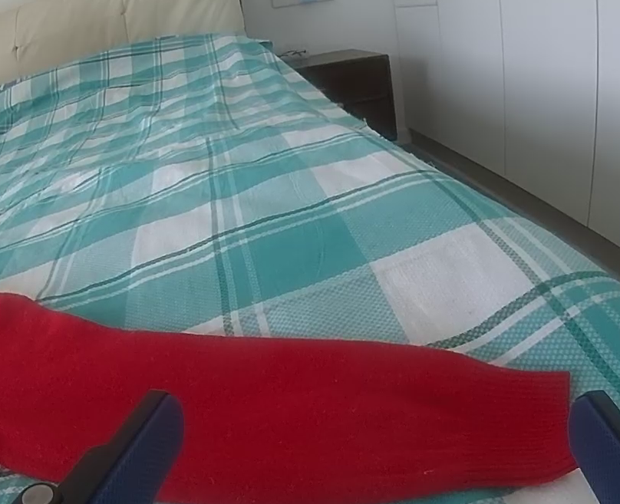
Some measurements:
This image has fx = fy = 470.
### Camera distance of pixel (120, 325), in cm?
32.0

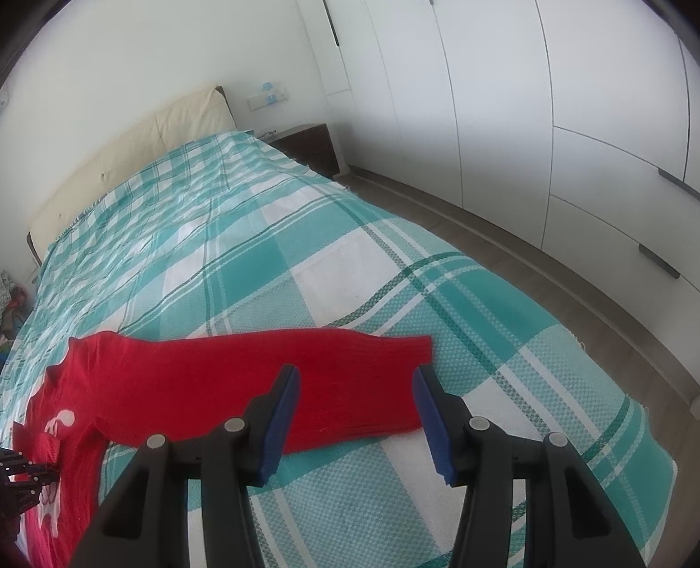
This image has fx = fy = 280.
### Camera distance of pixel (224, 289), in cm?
27.4

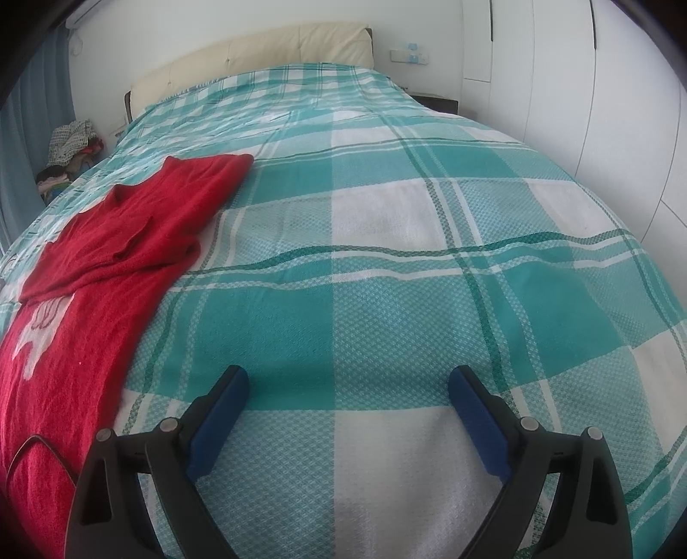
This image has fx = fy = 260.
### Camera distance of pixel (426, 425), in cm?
8.6

